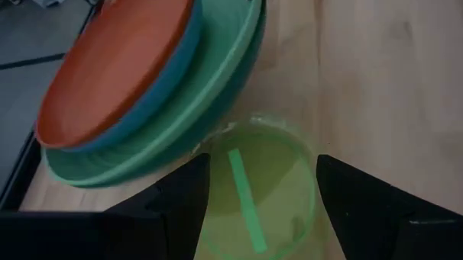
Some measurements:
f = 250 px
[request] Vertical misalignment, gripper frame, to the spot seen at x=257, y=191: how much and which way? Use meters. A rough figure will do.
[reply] Estimate: 0.08 metres down.
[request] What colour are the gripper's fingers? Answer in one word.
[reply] Black
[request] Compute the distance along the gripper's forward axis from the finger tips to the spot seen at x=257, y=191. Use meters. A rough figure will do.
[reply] Still 0.10 metres.
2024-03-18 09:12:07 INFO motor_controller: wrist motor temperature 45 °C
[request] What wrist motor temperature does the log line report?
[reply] The log line reports a wrist motor temperature of 45 °C.
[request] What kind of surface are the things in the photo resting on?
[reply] They are resting on a pale wooden surface.
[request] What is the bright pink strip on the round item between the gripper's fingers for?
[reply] The strip there is green, not pink, and the photo doesn't show what it is for.
